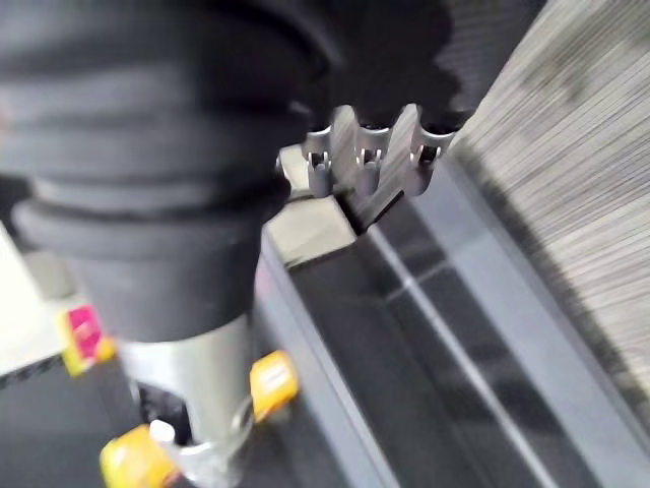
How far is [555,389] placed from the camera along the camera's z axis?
484mm

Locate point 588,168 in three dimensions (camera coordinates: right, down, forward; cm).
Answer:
(44.0, -14.1, 49.6)

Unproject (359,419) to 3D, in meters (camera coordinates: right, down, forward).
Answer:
(0.054, 0.210, 0.395)

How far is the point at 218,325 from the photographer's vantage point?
75mm

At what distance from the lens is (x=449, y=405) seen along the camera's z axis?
0.624 metres

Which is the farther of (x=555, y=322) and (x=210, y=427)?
(x=555, y=322)

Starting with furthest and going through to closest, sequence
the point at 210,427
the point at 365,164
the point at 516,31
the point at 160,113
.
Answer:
1. the point at 365,164
2. the point at 210,427
3. the point at 516,31
4. the point at 160,113

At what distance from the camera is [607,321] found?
20.97 inches

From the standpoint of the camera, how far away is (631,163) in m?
0.460

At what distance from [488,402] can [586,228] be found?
0.350m

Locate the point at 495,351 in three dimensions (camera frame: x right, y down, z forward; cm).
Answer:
(30.9, 16.7, 53.5)

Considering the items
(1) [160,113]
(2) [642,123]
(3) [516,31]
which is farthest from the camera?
(2) [642,123]

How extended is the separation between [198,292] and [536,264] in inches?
26.84

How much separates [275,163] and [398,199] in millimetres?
558

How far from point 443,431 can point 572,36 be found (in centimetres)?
73.9

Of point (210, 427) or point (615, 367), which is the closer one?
point (210, 427)

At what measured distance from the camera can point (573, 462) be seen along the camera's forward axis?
1.604 feet

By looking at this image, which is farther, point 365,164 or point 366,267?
point 366,267

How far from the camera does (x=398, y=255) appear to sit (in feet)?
2.042

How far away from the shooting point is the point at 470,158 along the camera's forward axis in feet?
2.013

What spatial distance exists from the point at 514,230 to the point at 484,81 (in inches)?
24.31

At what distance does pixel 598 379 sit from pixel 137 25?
63.1cm

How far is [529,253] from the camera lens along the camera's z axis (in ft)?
1.930
